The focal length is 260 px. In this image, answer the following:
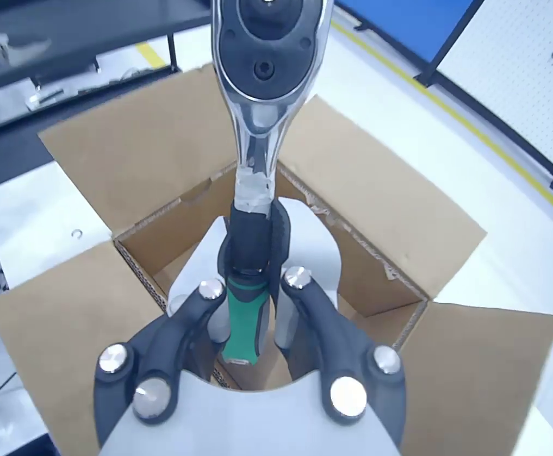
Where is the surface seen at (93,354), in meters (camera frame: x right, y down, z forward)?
(-0.156, 0.109, 0.222)

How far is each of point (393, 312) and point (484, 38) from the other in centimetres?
216.7

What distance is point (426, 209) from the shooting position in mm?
354

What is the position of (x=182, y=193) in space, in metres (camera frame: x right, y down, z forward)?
(-0.119, -0.040, 0.321)

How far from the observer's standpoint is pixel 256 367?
39.3 cm

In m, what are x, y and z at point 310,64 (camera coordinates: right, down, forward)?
(0.011, -0.052, 0.081)

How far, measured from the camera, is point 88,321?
0.759 ft

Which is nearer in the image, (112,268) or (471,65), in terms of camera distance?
(112,268)

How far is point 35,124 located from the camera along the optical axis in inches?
27.19

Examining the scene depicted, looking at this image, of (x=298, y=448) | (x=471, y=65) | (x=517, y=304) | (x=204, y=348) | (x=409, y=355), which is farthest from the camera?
(x=471, y=65)

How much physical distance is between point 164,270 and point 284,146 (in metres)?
0.27

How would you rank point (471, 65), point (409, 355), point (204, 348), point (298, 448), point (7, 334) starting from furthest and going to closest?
point (471, 65) > point (409, 355) > point (7, 334) > point (204, 348) > point (298, 448)

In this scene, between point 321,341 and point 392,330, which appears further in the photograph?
point 392,330

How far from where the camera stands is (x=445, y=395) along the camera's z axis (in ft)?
0.78

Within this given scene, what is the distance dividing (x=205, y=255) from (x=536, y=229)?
213.7 centimetres

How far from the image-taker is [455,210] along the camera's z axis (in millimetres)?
355

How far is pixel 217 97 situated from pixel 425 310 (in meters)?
0.36

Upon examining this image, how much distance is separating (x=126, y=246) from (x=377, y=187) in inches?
12.70

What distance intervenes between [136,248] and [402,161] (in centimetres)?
37.2

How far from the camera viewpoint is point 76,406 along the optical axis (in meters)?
0.20

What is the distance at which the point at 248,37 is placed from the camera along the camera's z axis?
7.8cm

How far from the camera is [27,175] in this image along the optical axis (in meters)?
0.44

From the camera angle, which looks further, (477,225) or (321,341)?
(477,225)
